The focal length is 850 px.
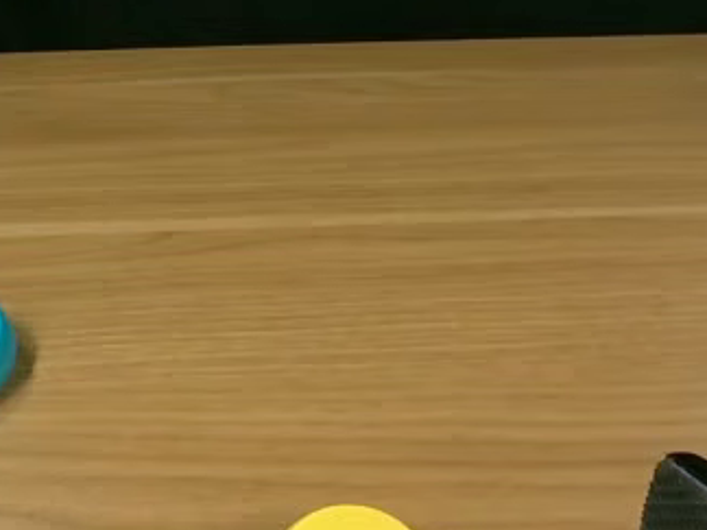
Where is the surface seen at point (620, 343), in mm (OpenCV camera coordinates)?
(105, 30, 361)

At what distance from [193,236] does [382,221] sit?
0.307 feet

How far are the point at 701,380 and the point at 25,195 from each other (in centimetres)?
32.3

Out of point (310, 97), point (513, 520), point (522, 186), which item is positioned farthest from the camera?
point (310, 97)

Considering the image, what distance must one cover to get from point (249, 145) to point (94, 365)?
0.190m

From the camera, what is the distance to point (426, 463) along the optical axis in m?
0.303

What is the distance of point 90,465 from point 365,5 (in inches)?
19.71

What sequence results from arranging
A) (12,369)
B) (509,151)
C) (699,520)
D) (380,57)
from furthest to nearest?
(380,57) → (509,151) → (12,369) → (699,520)

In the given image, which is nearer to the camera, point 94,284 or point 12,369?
point 12,369

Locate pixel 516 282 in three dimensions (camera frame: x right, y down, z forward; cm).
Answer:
(7.0, 0.7, 39.0)

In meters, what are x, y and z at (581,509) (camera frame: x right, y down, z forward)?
(0.072, 0.078, 0.293)

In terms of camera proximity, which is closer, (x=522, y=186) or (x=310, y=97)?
(x=522, y=186)

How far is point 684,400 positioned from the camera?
0.337 meters

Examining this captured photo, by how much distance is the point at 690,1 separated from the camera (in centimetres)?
70.8

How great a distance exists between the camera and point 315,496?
0.946 feet

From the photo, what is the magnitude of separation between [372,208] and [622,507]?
19.1 cm

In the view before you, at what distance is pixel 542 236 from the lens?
1.380 ft

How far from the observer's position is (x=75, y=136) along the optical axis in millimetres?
481

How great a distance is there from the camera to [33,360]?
1.080ft

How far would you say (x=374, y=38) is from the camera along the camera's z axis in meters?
0.707

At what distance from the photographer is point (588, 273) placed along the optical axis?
1.305 feet

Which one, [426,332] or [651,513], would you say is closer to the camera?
[651,513]

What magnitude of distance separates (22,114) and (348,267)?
0.811 ft
